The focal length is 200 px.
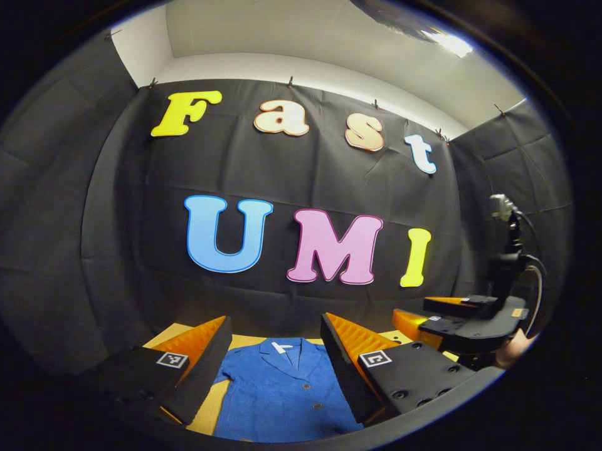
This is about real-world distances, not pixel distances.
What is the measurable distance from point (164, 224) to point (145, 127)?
530 millimetres

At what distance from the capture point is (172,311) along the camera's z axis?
642 millimetres

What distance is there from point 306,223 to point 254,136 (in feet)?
1.36

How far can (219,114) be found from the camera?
0.64 m

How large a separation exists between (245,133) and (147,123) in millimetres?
488

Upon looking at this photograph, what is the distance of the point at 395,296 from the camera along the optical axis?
779 millimetres

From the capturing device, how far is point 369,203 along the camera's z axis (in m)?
0.74

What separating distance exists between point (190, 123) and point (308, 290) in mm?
886

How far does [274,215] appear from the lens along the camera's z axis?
67.6 cm

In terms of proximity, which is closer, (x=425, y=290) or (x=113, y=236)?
(x=113, y=236)

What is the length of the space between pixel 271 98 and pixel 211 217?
609mm

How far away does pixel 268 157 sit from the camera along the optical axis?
2.206 feet

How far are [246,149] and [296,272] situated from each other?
540mm

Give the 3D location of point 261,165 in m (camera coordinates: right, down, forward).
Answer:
(-0.134, -0.242, 0.670)

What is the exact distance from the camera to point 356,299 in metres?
0.76

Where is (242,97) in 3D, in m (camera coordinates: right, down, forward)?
(-0.220, -0.616, 0.652)

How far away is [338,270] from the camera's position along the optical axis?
73.7cm

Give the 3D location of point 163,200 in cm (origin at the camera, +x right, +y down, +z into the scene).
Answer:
(-50.6, -11.1, 61.6)

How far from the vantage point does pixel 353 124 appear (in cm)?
74.0
